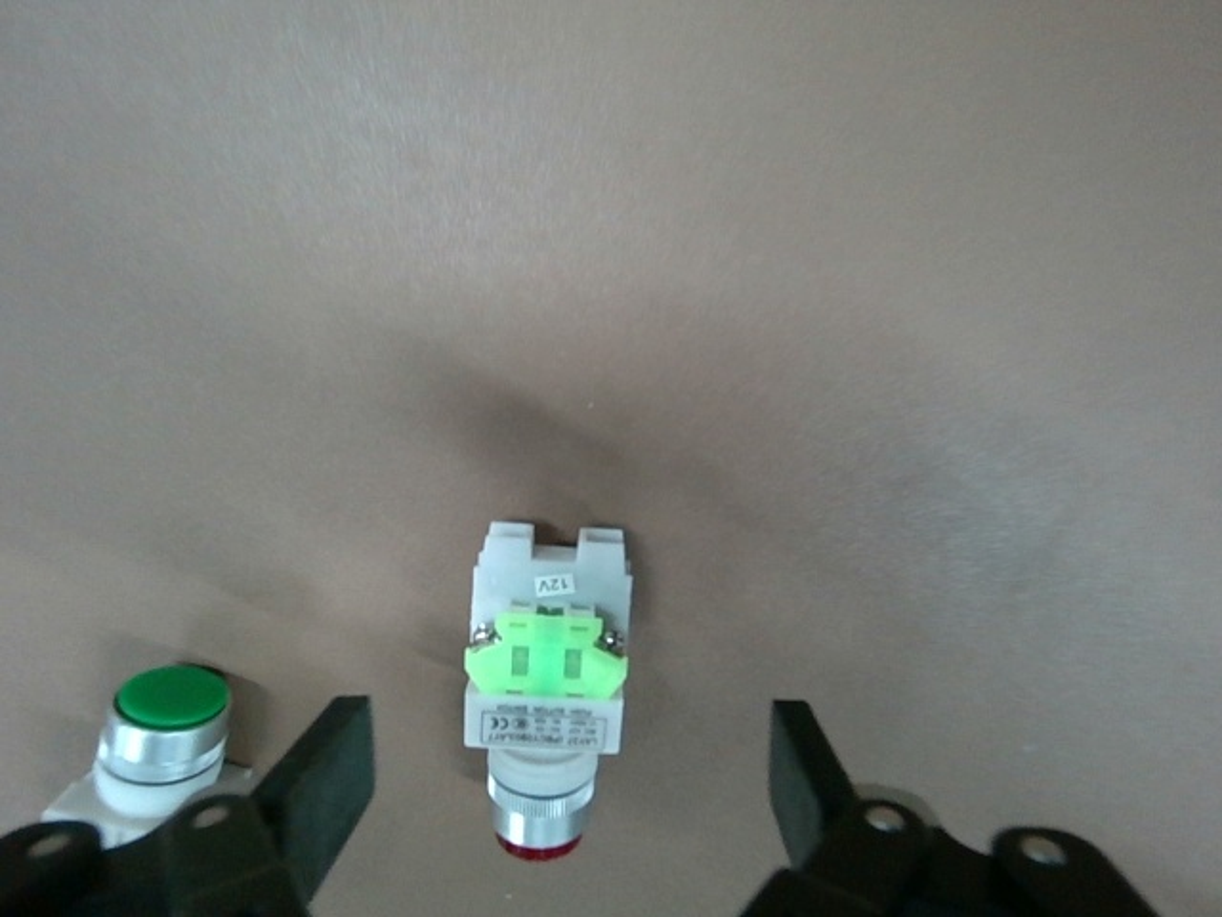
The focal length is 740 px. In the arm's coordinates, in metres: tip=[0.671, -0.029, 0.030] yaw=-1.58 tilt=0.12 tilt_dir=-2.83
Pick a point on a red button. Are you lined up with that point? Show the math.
Red button: pixel (547, 684)
Going straight down, the gripper lands at: (571, 721)
Error right in the image ≈ -0.005 m
Error up in the image ≈ 0.010 m
Image right, in the arm's axes = (cos(yaw), sin(yaw)) = (cos(-1.58), sin(-1.58)) = (-0.009, -1.000)
Image up, in the arm's axes = (-sin(yaw), cos(yaw)) = (1.000, -0.009)
Move = error right × image right + error up × image up = -0.005 × (-0.009, -1.000) + 0.010 × (1.000, -0.009) = (0.010, 0.005) m
Goal = tip + move = (0.671, -0.029) + (0.010, 0.005) = (0.681, -0.024) m
Length of the move = √(0.010² + 0.005²) = 0.011 m
Lined up (within 0.02 m)? 0.011 < 0.02, so yes
